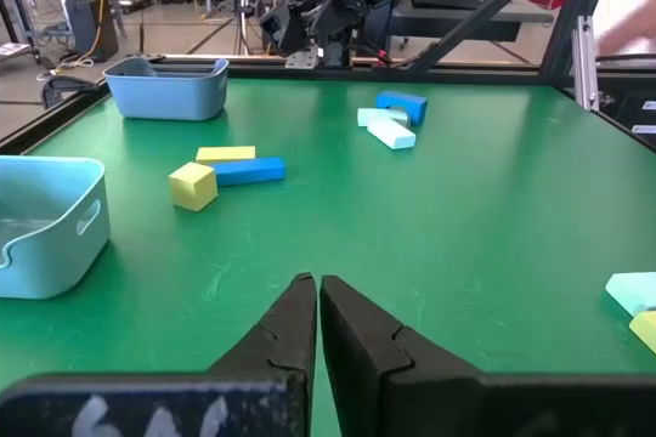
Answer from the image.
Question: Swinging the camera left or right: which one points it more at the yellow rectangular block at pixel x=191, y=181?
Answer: left

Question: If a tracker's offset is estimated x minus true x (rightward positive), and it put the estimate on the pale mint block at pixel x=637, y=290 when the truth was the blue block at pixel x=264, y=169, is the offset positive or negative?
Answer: positive

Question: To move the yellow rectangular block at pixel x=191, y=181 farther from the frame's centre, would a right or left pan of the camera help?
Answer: right

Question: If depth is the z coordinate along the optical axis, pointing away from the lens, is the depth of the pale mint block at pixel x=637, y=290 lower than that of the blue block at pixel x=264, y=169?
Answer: yes

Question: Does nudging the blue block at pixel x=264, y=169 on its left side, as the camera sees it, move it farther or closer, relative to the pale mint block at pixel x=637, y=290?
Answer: closer

